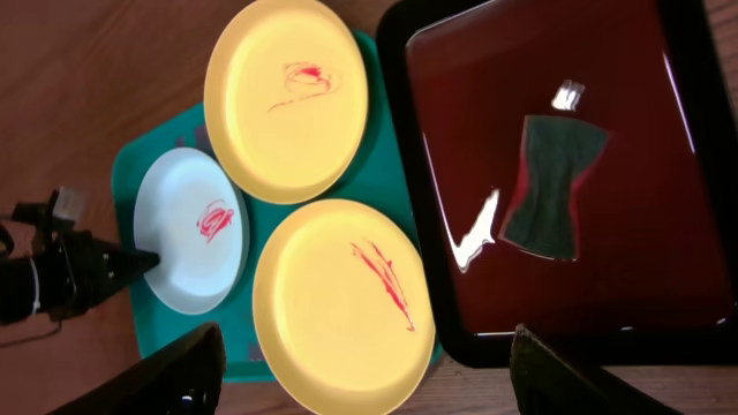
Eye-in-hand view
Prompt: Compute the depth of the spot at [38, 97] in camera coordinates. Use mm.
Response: About 614 mm.

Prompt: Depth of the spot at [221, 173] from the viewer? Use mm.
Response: About 405 mm.

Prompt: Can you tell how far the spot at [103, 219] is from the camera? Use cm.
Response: About 53.4 cm.

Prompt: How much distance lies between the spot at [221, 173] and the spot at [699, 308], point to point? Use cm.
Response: About 41.4 cm.

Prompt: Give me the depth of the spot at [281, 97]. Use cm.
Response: About 36.1 cm.

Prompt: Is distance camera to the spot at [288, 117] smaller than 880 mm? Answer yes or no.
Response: Yes.

